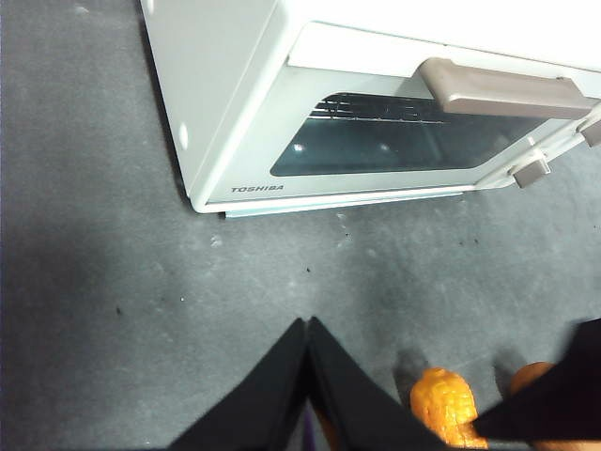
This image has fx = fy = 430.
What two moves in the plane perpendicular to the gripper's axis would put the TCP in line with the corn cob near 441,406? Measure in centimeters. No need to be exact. Right: 10 centimeters, down: 16 centimeters
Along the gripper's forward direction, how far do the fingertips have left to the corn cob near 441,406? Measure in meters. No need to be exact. 0.14 meters
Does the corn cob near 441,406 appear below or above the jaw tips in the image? Below
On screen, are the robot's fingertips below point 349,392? No
